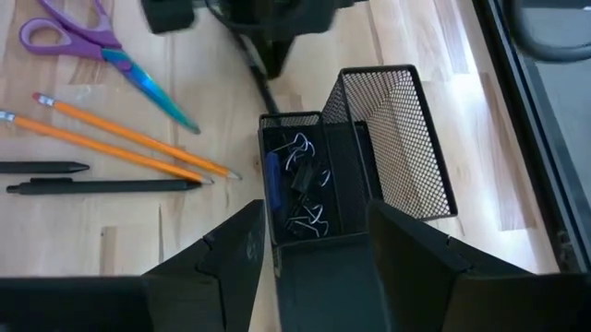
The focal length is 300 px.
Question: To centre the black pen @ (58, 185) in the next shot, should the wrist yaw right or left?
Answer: Left

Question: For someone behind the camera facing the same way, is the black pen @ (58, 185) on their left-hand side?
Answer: Yes

